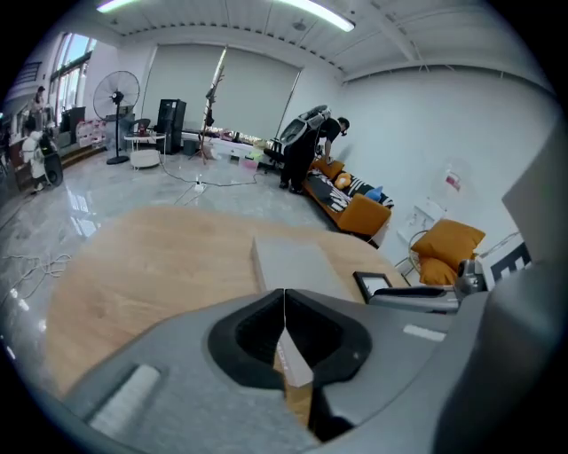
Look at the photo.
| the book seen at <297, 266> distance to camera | 0.3 m. |
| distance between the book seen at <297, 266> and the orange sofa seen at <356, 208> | 1.2 m. |
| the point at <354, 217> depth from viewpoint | 1.3 m. |
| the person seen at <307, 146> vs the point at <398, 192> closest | The point at <398, 192>. |
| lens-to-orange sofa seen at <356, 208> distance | 1.2 m. |
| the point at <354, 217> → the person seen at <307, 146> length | 1.2 m. |
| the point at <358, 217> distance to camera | 1.3 m. |
